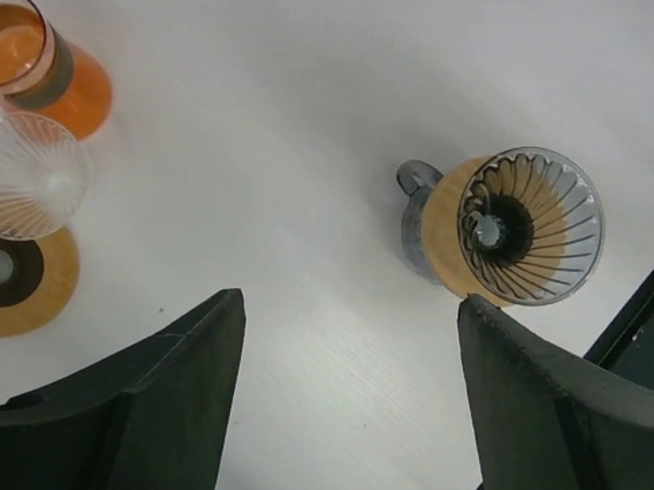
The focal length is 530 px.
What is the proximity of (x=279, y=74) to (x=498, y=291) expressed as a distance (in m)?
0.29

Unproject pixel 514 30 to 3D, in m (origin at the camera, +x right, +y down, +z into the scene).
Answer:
(0.195, -0.223, 0.535)

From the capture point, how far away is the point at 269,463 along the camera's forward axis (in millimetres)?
486

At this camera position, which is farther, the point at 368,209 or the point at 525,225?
the point at 368,209

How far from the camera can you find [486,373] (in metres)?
0.12

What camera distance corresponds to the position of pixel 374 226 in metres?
0.51

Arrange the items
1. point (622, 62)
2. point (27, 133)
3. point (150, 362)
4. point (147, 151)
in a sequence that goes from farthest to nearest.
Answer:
1. point (622, 62)
2. point (147, 151)
3. point (27, 133)
4. point (150, 362)

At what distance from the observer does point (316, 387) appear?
494 mm

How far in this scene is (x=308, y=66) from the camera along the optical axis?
1.668 ft

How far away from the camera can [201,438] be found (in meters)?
0.11

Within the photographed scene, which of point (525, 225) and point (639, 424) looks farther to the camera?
point (525, 225)

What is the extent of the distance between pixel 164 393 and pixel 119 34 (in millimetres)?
485

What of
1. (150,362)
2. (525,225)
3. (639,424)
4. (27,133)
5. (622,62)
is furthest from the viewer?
(622,62)

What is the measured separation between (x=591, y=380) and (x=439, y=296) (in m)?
0.43

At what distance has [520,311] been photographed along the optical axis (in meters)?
0.52

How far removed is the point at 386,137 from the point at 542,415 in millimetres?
452

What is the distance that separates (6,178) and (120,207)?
99 mm

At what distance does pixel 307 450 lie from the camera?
1.609 feet

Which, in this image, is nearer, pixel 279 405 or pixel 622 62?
pixel 279 405

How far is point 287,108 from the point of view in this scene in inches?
19.84

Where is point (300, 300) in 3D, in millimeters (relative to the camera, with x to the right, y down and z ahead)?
(-24, 52, 497)

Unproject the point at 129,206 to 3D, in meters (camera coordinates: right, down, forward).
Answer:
(-0.179, -0.035, 0.483)

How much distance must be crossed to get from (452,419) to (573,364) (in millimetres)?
447
